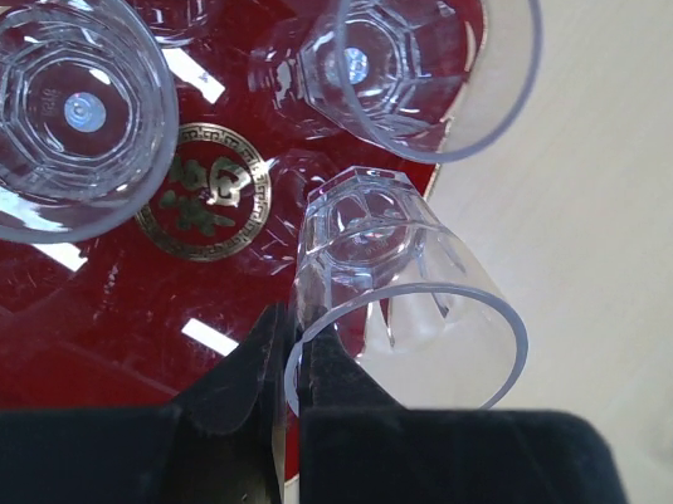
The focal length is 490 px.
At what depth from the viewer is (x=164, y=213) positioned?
0.627 ft

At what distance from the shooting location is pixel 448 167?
0.23 m

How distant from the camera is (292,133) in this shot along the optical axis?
0.656 ft

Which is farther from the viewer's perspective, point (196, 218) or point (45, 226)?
point (196, 218)

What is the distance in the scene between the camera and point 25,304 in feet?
0.59

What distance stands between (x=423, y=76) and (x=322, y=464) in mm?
190

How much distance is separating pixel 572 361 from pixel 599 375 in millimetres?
25

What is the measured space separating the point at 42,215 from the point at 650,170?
289 mm

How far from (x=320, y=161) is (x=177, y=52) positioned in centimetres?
6.8

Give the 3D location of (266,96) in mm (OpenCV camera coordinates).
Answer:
(-28, -61, 193)

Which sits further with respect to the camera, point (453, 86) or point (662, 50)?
point (662, 50)

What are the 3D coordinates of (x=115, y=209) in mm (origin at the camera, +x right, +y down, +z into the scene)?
(-55, -11, 120)

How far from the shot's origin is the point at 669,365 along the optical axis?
31.7 centimetres

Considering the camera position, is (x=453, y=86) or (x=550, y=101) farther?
(x=550, y=101)

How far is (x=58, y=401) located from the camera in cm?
19.4

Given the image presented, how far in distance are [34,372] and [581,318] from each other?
275mm

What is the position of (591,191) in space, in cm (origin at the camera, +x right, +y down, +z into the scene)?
(13.3, -3.1, 26.1)

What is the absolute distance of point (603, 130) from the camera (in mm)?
254

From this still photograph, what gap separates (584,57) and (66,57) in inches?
8.84

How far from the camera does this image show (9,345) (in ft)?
0.60

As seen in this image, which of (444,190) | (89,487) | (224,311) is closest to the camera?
(89,487)

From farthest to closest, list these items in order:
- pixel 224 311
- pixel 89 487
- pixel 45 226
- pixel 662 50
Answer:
pixel 662 50
pixel 224 311
pixel 45 226
pixel 89 487

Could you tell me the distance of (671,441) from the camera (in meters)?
0.34
